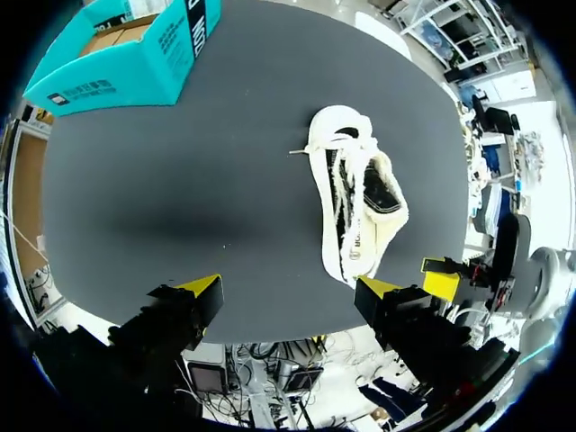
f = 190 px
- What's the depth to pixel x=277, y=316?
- Pixel x=277, y=316 is at a depth of 10.5 in.
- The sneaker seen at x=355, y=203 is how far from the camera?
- The camera depth at the sneaker seen at x=355, y=203 is 7.1 in.
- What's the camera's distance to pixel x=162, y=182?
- In this image, the depth of pixel x=162, y=182 is roughly 8.3 in.
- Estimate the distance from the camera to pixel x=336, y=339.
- From the viewpoint of this photo, pixel x=336, y=339 is 49.6 in away.
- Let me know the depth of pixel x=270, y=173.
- From the viewpoint of this photo, pixel x=270, y=173 is 9.9 in away.
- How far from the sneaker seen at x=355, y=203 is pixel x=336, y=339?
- A straight line from pixel x=336, y=339 to the sneaker seen at x=355, y=203 would be 60.5 in long.
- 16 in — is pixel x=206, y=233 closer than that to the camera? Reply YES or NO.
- YES
